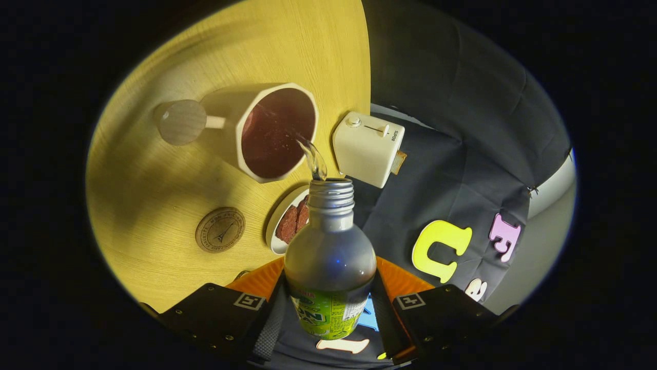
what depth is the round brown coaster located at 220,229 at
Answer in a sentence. It's roughly 18.5 centimeters from the lens.
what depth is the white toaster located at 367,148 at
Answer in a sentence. It's roughly 35.4 centimeters from the lens.
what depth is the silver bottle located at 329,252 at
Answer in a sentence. It's roughly 8.9 centimeters from the lens.
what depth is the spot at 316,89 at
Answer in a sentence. It's roughly 25.1 centimeters from the lens.
